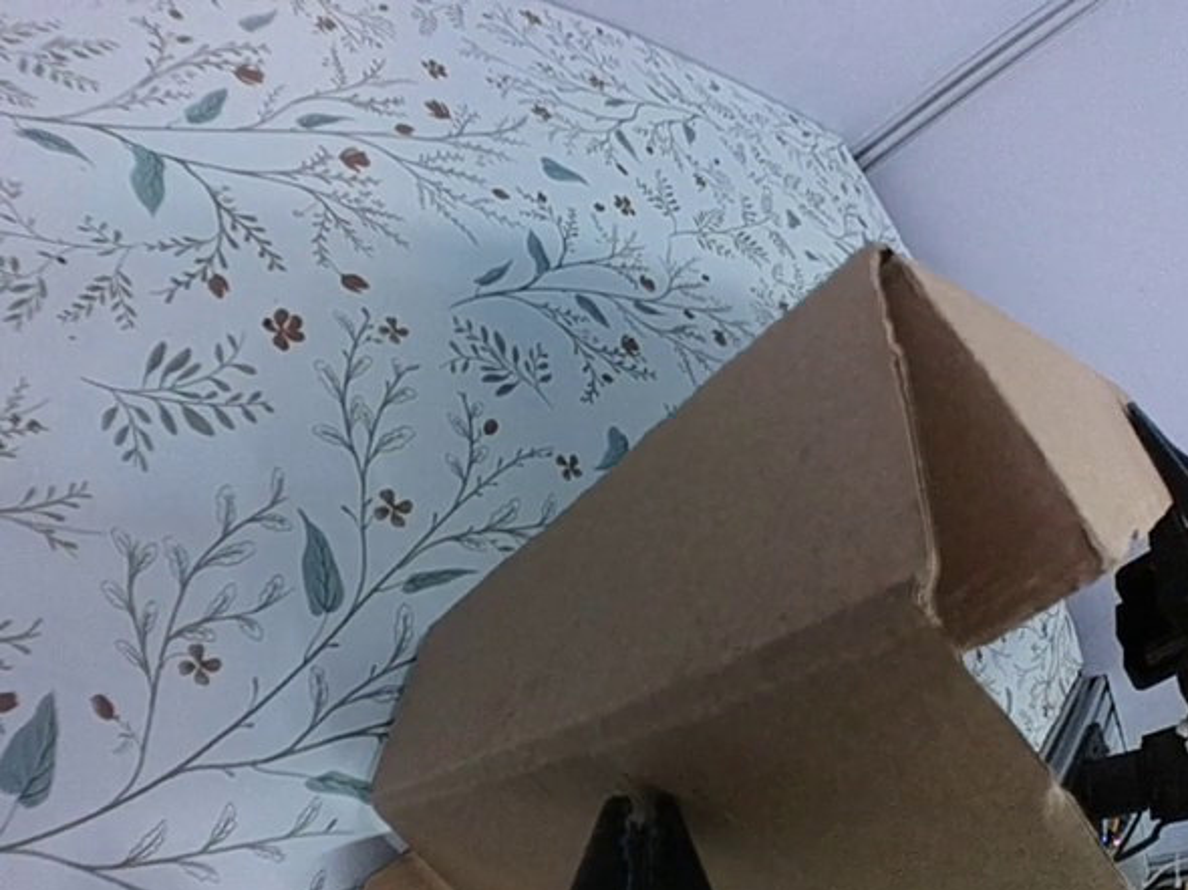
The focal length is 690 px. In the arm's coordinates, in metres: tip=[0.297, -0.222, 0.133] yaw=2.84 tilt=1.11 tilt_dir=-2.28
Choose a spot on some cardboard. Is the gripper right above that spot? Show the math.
Cardboard: pixel (735, 633)
Spot straight below the gripper: (500, 825)
Offset right in the picture ≈ -0.008 m (measured in the arm's xy plane; from this camera angle, the point appears right of the landing spot)
Offset up in the picture ≈ 0.023 m
Picture right, in the arm's axes = (cos(yaw), sin(yaw)) = (cos(2.84), sin(2.84)) = (-0.955, 0.297)
Picture up, in the arm's axes = (-sin(yaw), cos(yaw)) = (-0.297, -0.955)
Move = offset right · picture right + offset up · picture up = -0.008 · (-0.955, 0.297) + 0.023 · (-0.297, -0.955) = (0.001, -0.024) m
New position = tip + move = (0.297, -0.222) + (0.001, -0.024) = (0.298, -0.246) m
Distance to move = √(0.001² + (-0.024)²) = 0.024 m
Lined up (within 0.02 m)? 0.024 ≥ 0.02, so no
